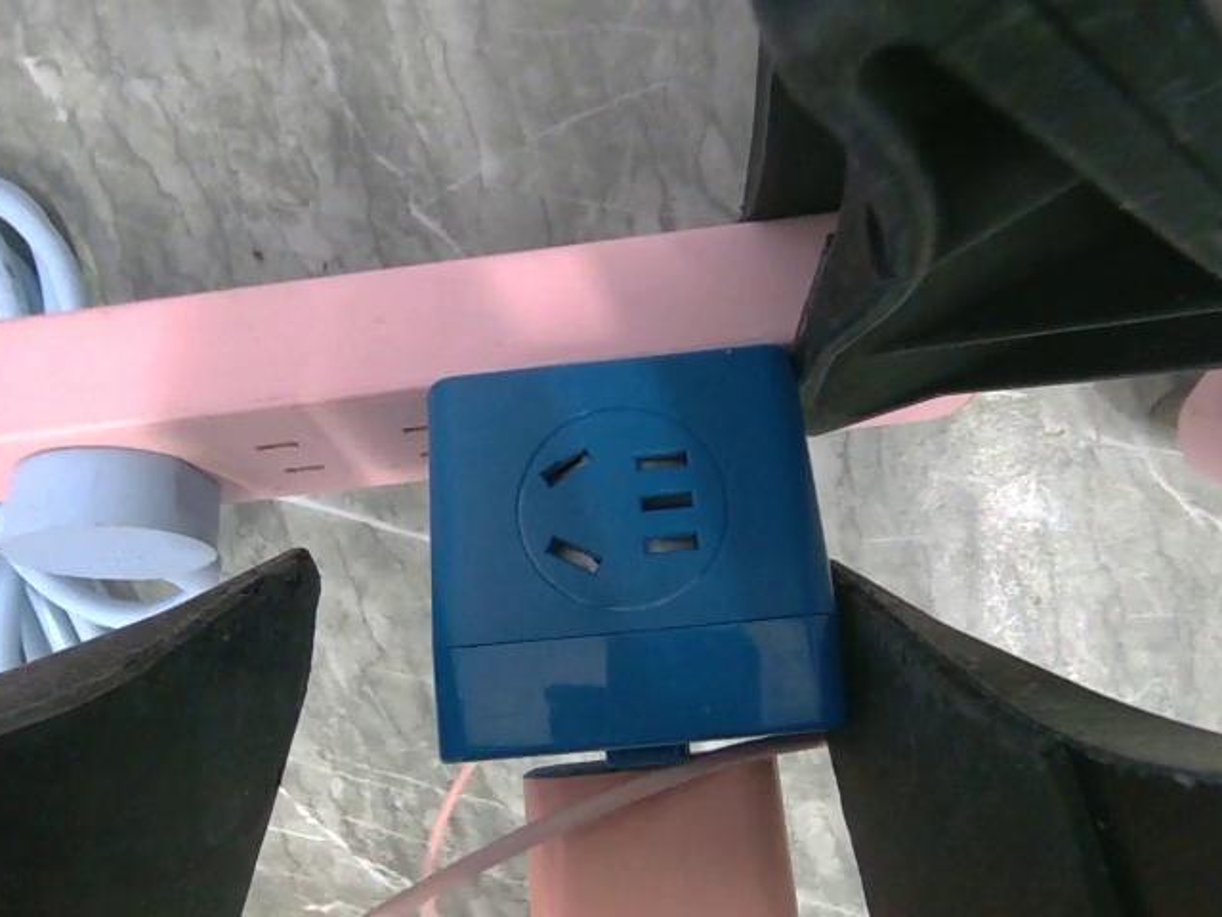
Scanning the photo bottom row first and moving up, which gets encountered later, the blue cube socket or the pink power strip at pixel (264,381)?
the pink power strip
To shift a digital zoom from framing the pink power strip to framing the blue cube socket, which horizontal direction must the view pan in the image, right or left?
right
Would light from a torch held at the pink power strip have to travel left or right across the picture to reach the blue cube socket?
right
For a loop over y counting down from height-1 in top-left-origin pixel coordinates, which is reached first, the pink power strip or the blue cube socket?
the blue cube socket
